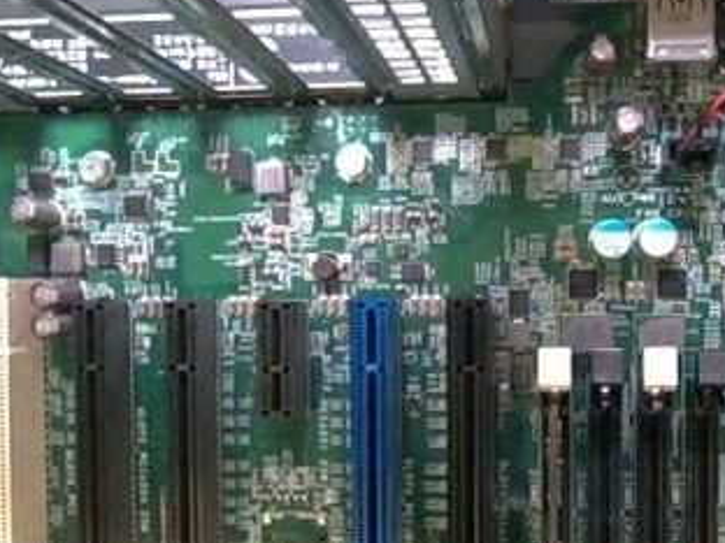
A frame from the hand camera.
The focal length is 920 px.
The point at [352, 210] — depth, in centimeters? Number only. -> 20.4
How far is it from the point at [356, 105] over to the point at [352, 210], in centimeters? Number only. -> 2.3
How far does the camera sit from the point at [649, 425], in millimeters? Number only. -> 184
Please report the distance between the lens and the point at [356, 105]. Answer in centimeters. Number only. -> 20.5
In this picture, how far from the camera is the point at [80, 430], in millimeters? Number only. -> 204
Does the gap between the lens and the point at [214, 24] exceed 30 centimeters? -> no
